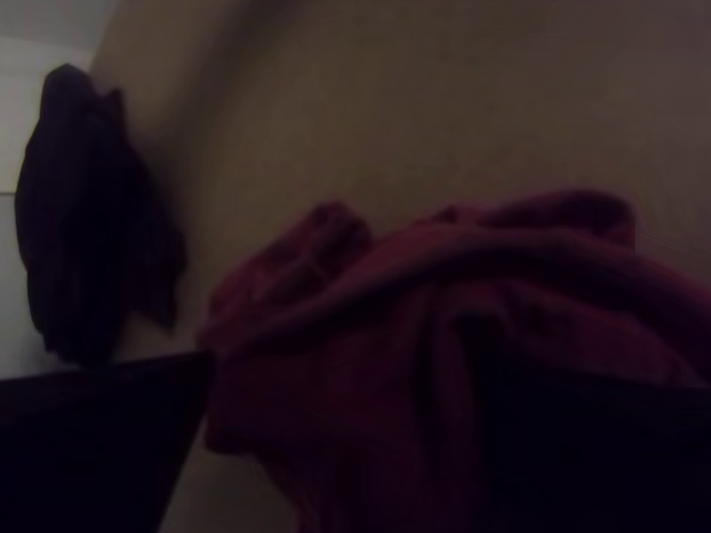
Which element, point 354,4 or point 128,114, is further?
point 128,114

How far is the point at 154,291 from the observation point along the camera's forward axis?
26.5 centimetres

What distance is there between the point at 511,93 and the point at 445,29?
0.043 metres

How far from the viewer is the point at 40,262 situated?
1.111ft

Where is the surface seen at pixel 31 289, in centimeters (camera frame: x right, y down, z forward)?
(-34.9, 2.7, 34.9)

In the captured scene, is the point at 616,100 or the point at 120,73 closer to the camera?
the point at 616,100

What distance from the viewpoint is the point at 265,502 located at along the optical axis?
0.246m

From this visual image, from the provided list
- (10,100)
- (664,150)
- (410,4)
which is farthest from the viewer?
(10,100)

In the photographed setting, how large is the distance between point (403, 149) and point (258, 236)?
0.315 feet

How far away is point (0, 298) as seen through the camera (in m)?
0.489

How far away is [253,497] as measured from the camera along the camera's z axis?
252 mm

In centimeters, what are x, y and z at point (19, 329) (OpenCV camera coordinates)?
(-52.1, 10.2, 48.7)

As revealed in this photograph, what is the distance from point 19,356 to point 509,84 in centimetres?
67.2

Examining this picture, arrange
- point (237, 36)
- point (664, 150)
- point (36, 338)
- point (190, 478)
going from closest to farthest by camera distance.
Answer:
point (664, 150) < point (237, 36) < point (190, 478) < point (36, 338)

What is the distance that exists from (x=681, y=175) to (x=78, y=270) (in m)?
0.413

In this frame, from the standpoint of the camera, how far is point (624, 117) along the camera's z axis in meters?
0.127

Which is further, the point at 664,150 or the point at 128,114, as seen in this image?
the point at 128,114

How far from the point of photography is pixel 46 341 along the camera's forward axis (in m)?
0.344

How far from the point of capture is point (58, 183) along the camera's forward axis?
315 millimetres

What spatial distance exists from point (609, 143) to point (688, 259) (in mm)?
54

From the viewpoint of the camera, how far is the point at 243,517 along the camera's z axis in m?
0.262

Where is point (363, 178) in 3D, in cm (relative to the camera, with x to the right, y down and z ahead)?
(0.4, -4.1, 18.9)

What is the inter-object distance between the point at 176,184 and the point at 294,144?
0.107 meters
